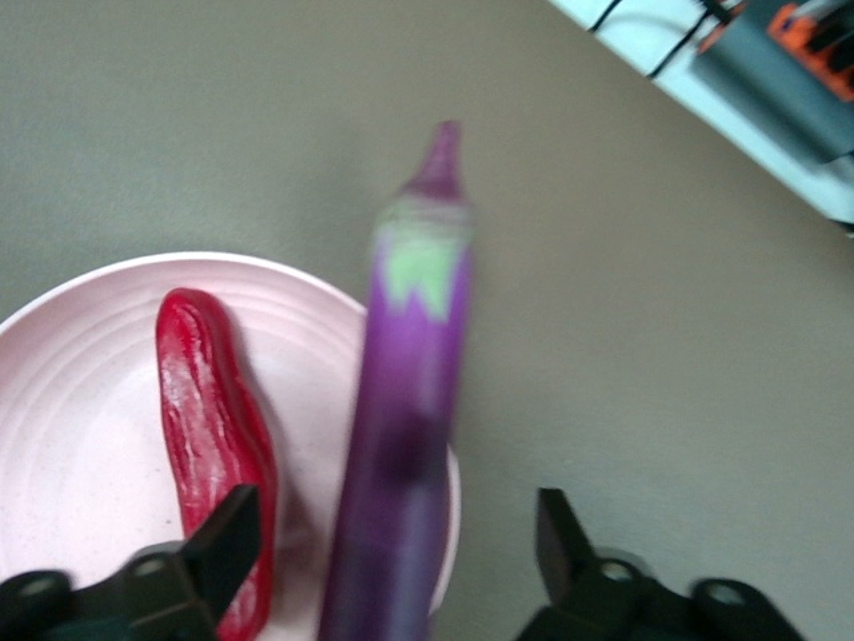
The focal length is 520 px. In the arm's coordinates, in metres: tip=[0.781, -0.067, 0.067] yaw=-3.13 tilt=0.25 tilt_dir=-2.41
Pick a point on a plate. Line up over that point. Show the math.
Plate: pixel (87, 497)
Going straight down, the gripper lands at: (388, 497)
Error right in the picture ≈ -0.117 m
Error up in the picture ≈ -0.001 m
Picture right, in the arm's axes = (cos(yaw), sin(yaw)) = (cos(-3.13), sin(-3.13)) = (-1.000, -0.012)
Picture up, in the arm's axes = (-sin(yaw), cos(yaw)) = (0.012, -1.000)
Move = error right · picture right + error up · picture up = -0.117 · (-1.000, -0.012) + (-0.001) · (0.012, -1.000) = (0.117, 0.002) m
Goal = tip + move = (0.781, -0.067) + (0.117, 0.002) = (0.898, -0.065) m
Distance to move = √(0.117² + 0.002²) = 0.117 m
Lined up already (within 0.02 m)? 0.117 ≥ 0.02, so no
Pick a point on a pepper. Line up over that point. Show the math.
Pepper: pixel (215, 430)
Going straight down, the gripper lands at: (388, 497)
Error right in the picture ≈ -0.063 m
Error up in the picture ≈ 0.028 m
Picture right, in the arm's axes = (cos(yaw), sin(yaw)) = (cos(-3.13), sin(-3.13)) = (-1.000, -0.012)
Picture up, in the arm's axes = (-sin(yaw), cos(yaw)) = (0.012, -1.000)
Move = error right · picture right + error up · picture up = -0.063 · (-1.000, -0.012) + 0.028 · (0.012, -1.000) = (0.063, -0.027) m
Goal = tip + move = (0.781, -0.067) + (0.063, -0.027) = (0.844, -0.094) m
Distance to move = √(0.063² + (-0.027)²) = 0.069 m
Lined up already (within 0.02 m)? 0.069 ≥ 0.02, so no
